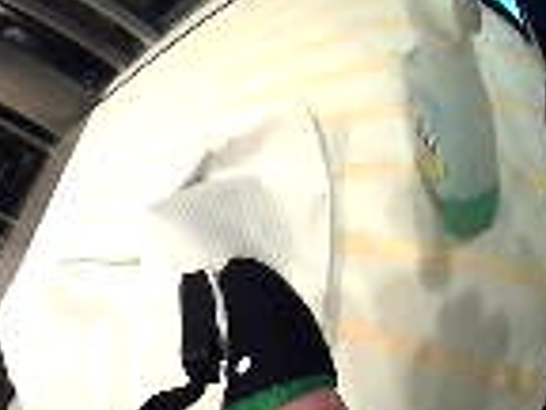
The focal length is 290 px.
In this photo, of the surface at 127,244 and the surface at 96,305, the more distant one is the surface at 127,244.
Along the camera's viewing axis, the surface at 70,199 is 68.4 cm out.
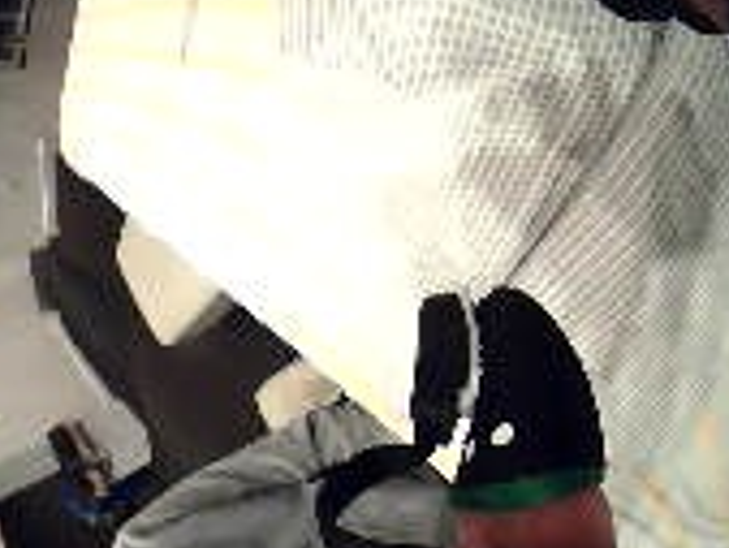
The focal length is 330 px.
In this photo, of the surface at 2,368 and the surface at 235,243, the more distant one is the surface at 2,368.
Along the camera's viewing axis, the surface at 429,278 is 22.2 cm out.
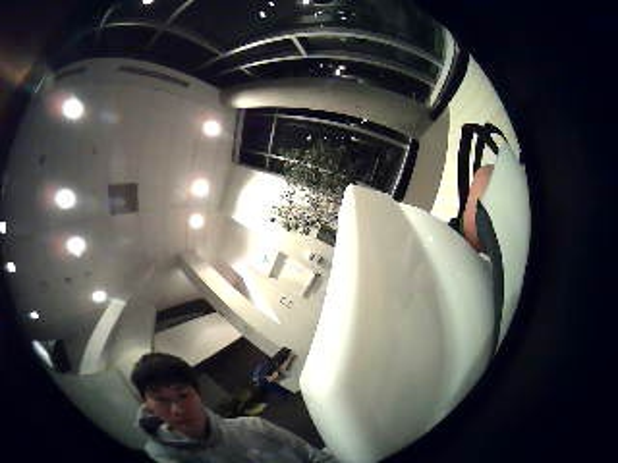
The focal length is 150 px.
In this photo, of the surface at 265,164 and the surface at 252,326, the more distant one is the surface at 265,164.
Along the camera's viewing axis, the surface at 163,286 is 349.4 cm out.
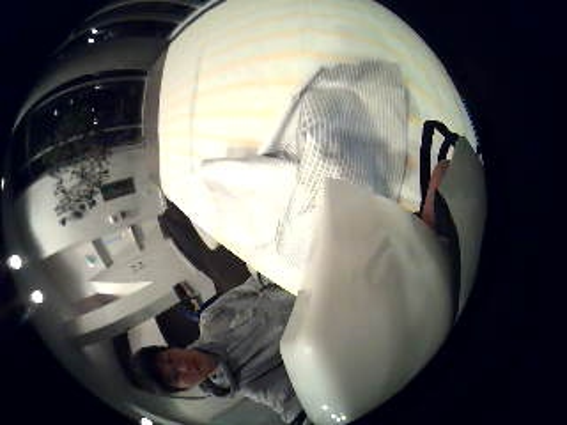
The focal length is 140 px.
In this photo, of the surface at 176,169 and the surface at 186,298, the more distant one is the surface at 186,298.
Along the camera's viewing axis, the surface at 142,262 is 249.8 cm out.
